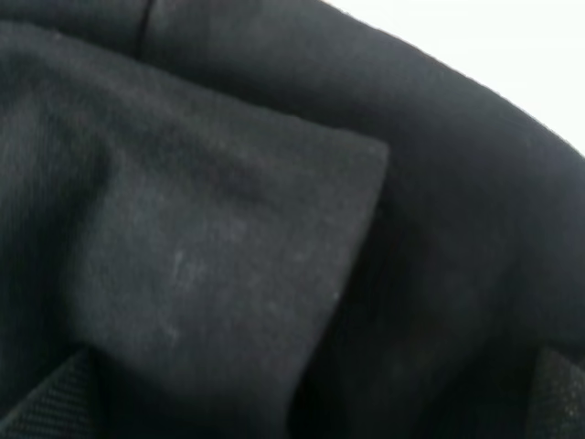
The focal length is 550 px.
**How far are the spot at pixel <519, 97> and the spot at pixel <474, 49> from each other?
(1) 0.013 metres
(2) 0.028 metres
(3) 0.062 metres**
1

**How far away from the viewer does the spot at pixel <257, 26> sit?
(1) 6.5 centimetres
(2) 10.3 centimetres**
2

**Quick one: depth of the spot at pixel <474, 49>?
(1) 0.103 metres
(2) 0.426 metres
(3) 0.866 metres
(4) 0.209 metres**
1

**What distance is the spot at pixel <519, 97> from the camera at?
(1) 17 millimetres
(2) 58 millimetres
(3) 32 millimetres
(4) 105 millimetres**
4

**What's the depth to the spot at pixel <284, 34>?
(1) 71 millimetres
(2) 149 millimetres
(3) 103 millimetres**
3

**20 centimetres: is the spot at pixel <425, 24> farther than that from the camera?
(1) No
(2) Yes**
1

